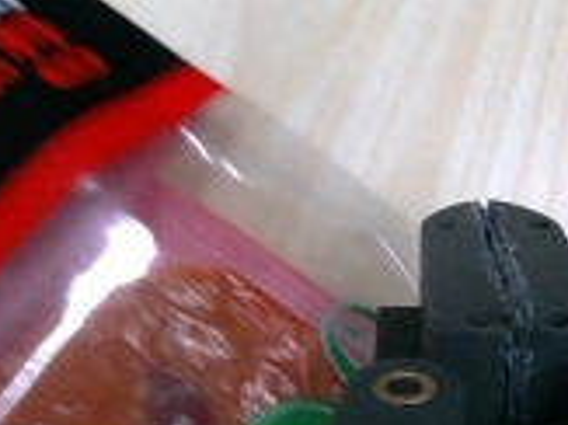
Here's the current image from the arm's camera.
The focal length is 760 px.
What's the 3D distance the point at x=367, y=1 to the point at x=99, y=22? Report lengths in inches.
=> Approx. 2.0 in
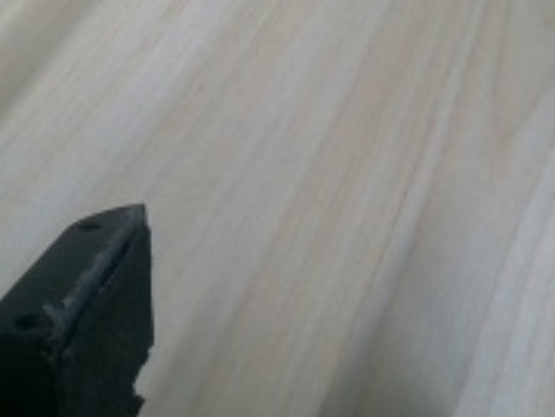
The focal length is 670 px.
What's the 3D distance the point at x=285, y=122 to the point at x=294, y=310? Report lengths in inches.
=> Approx. 1.7 in
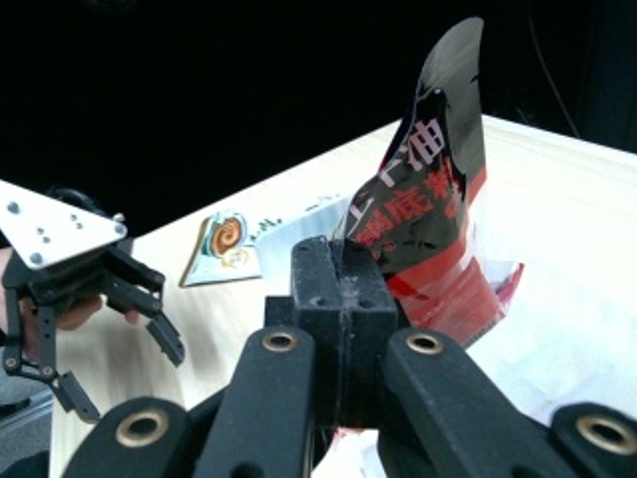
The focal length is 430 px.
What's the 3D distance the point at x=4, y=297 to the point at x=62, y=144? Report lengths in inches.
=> Approx. 29.4 in
